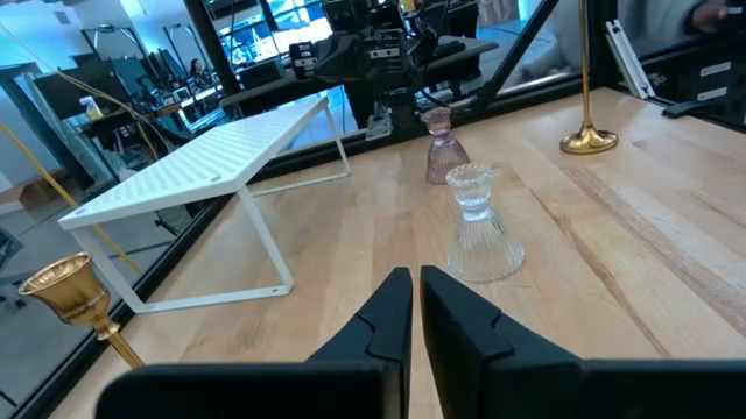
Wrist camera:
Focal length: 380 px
**Question:** Please say distance from gripper finger tip until the brass holder located at (63, 285).
**Answer:** 18.1 cm.

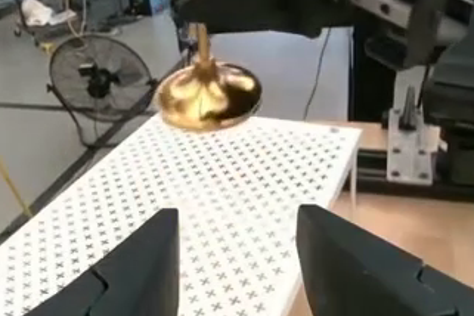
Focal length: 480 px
**Question:** Please say distance from gripper finger tip until the white patterned platform.
**Answer:** 29.3 cm.

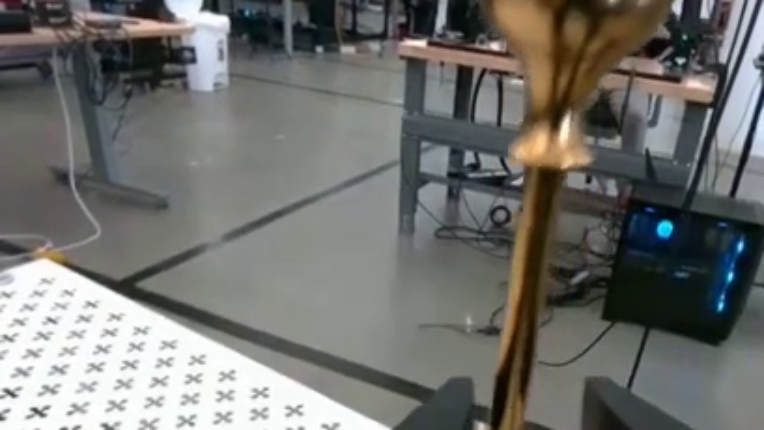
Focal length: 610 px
**Question:** Please say distance from gripper finger tip until the white patterned platform.
**Answer:** 16.7 cm.

